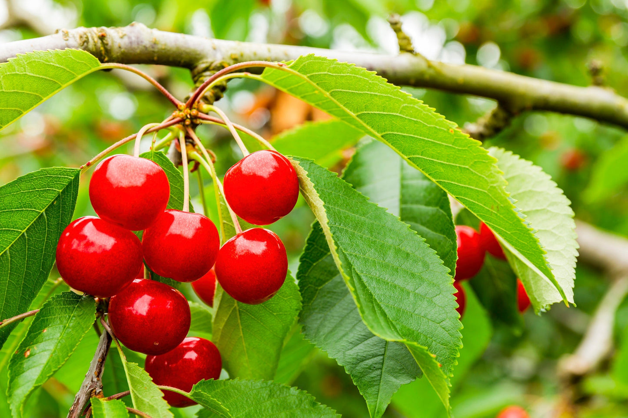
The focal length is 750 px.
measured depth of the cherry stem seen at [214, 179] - 0.213 metres
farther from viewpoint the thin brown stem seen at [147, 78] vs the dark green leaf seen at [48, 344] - the thin brown stem
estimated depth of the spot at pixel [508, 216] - 0.192 metres
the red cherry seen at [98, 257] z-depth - 0.181 metres
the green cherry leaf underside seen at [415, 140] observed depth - 0.200 metres
